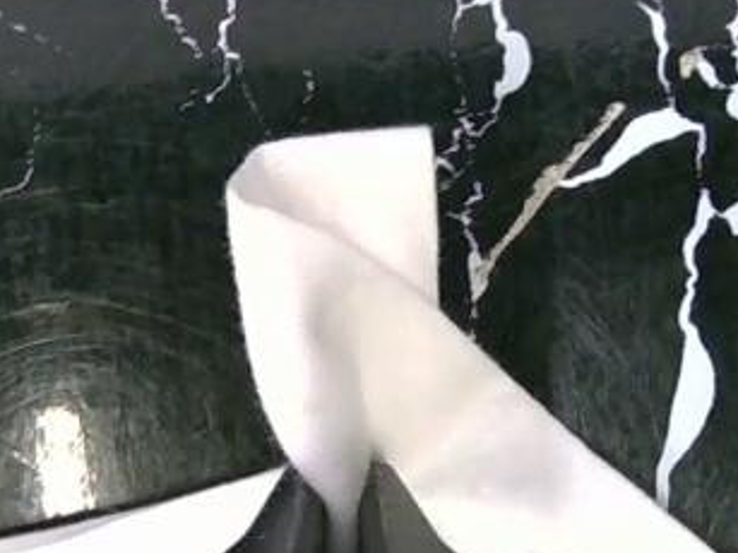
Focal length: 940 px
Does the spot at pixel (299, 354) fall at a range of less than 70 millimetres from the camera?
no
Are the camera and the spot at pixel (650, 412) separated by more than 100 millimetres?
yes
Please report the distance between the lens and the spot at pixel (131, 268). [millimeters] A rough figure will do.
approx. 151 millimetres
What distance separates the spot at pixel (116, 78) from the camera in millimeters? A rough figure will do.
approx. 148 millimetres
Work out how far the spot at pixel (299, 354) is from the spot at pixel (335, 244). [millimeters] A rough figure will do.
approx. 18 millimetres
From where this photo was taken, how far away is the spot at pixel (82, 436) in millimeters? A rough figure will do.
approx. 153 millimetres
What is the depth value of the spot at pixel (633, 325) in millimeters? A rough figure will do.
approx. 150 millimetres
